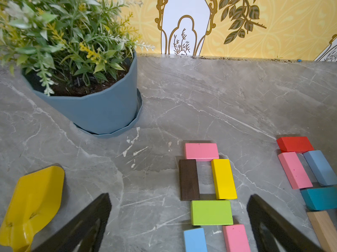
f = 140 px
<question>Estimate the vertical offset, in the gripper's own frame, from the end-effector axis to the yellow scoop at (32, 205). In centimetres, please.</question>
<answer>8.5 cm down</answer>
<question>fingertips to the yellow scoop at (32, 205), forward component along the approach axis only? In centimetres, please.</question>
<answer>5.5 cm</answer>
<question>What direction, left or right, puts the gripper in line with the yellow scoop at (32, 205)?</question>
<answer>left</answer>
